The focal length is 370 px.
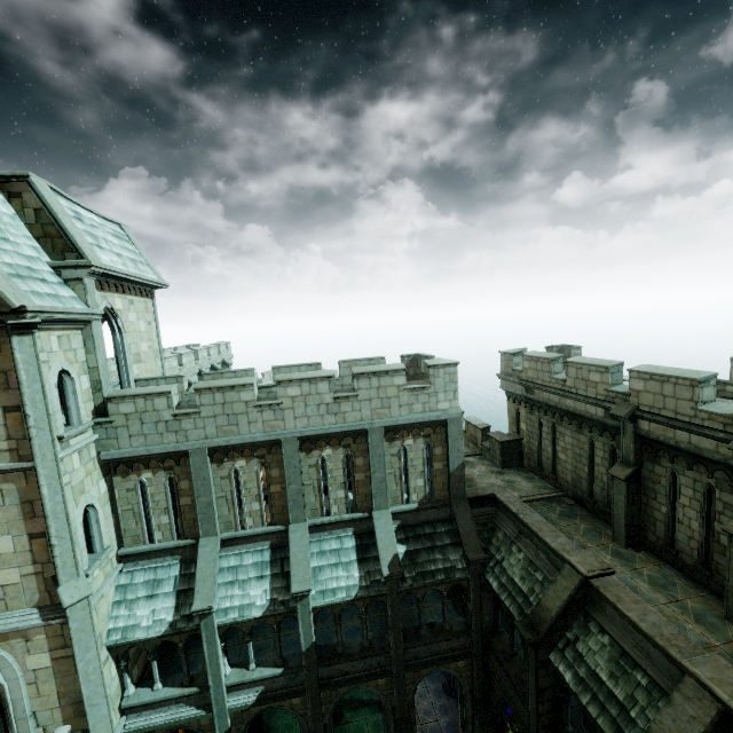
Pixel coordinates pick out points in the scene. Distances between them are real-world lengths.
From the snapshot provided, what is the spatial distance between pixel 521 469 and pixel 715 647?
33.5 ft

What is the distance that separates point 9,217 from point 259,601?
14950mm

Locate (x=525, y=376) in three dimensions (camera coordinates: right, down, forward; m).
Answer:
(7.64, 0.47, 17.64)

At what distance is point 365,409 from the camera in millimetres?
13797

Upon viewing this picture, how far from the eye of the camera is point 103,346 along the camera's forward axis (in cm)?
1284

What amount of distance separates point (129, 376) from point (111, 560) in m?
6.88

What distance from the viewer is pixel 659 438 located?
11000 millimetres

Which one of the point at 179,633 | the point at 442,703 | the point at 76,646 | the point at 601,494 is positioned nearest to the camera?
the point at 76,646

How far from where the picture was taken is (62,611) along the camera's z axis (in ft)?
34.5

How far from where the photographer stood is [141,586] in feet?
42.2

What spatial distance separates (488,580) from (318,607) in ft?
20.5

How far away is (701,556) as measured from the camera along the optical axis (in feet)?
33.9

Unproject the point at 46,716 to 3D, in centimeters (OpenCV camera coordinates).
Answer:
(-937, 1024, 1073)

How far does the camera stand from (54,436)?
1021 centimetres

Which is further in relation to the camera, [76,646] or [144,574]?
[144,574]

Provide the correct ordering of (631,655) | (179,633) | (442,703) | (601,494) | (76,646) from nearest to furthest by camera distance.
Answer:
(631,655)
(76,646)
(179,633)
(601,494)
(442,703)

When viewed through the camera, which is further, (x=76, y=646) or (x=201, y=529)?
(x=201, y=529)

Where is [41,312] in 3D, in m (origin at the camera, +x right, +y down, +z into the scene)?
(-8.69, -1.46, 9.81)

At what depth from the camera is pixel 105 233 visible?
15.0m

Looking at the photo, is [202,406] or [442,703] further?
[442,703]

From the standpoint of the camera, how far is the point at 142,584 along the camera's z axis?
508 inches

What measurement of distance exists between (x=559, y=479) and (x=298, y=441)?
38.0 ft

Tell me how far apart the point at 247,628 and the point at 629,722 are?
36.9 ft
